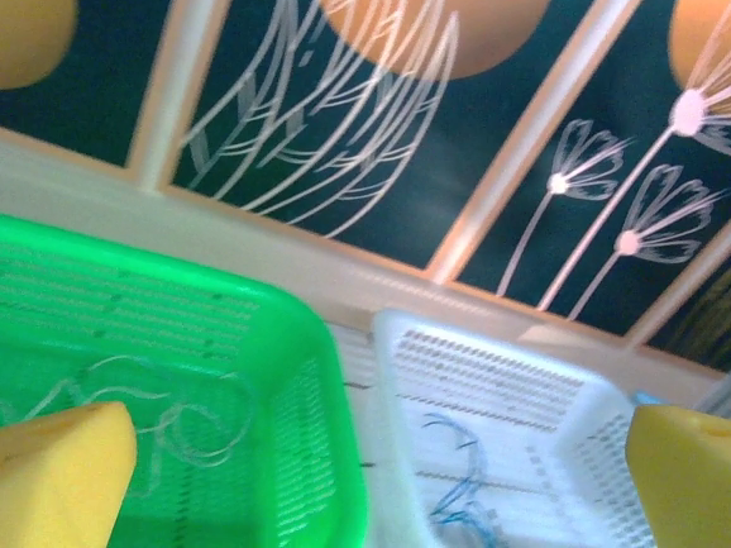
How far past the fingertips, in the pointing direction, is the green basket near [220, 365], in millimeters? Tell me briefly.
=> 304 mm in the pointing direction.
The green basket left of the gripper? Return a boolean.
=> true
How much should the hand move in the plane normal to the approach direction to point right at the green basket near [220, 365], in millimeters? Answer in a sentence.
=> It's 146 mm left and 238 mm down in the gripper's frame.
